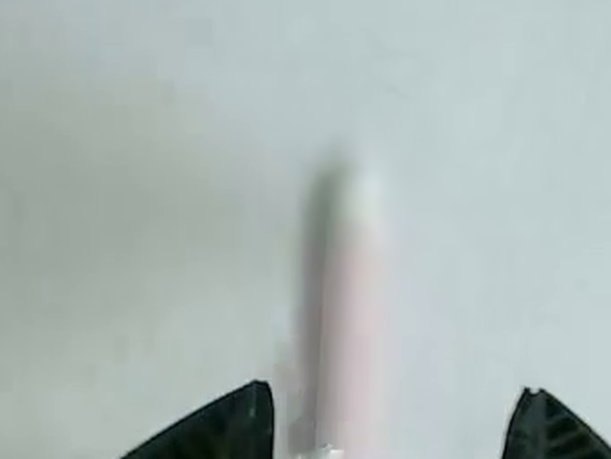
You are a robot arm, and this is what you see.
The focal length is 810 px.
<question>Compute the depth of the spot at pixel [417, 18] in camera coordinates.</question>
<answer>approximately 7.6 in</answer>
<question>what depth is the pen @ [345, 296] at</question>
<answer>approximately 7.3 in</answer>
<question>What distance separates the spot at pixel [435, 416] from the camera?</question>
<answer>approximately 7.4 in</answer>
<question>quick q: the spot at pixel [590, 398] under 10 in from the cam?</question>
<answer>yes</answer>
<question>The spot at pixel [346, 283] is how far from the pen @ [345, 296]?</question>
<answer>approximately 0.1 in</answer>
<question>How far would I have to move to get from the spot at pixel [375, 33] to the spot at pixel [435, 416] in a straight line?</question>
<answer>approximately 3.6 in</answer>
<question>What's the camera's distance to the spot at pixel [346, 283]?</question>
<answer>approximately 7.3 in</answer>
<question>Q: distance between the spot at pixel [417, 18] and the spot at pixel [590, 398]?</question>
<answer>approximately 4.0 in</answer>
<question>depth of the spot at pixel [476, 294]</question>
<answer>approximately 7.5 in</answer>
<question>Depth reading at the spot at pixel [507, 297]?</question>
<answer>approximately 7.6 in</answer>
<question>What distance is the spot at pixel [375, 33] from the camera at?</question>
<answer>approximately 7.5 in</answer>
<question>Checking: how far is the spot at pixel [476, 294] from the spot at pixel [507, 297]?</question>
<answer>approximately 0.3 in</answer>
